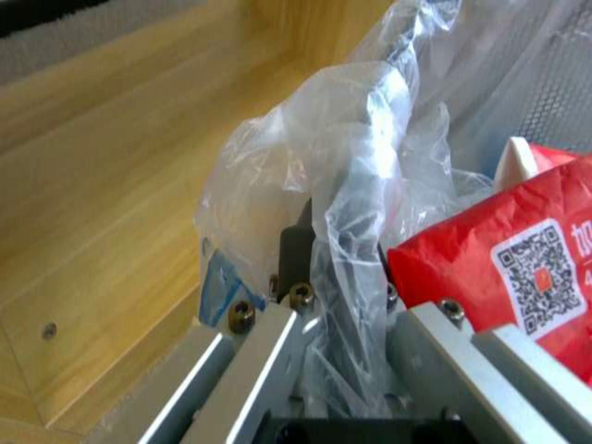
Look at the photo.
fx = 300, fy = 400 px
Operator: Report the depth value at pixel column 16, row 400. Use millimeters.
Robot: ~283 mm
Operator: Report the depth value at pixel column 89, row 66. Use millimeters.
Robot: ~495 mm
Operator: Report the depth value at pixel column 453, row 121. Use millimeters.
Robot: ~222 mm
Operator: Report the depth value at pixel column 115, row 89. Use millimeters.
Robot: ~485 mm
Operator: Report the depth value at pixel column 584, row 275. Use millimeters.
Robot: ~149 mm
